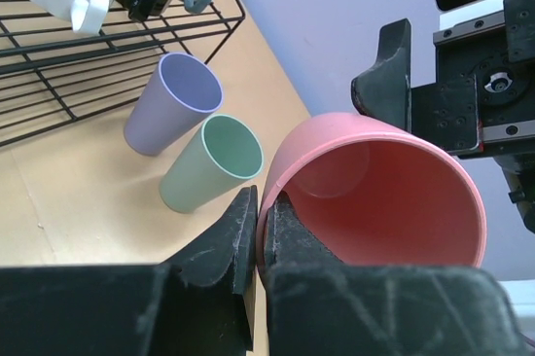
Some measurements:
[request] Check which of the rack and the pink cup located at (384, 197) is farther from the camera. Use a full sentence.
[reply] Of the rack and the pink cup located at (384, 197), the one farther from the camera is the rack.
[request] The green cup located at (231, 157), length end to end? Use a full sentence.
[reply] End to end, the green cup located at (231, 157) spans about 13.8 cm.
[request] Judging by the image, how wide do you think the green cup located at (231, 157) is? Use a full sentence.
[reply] The real width of the green cup located at (231, 157) is roughly 7.4 cm.
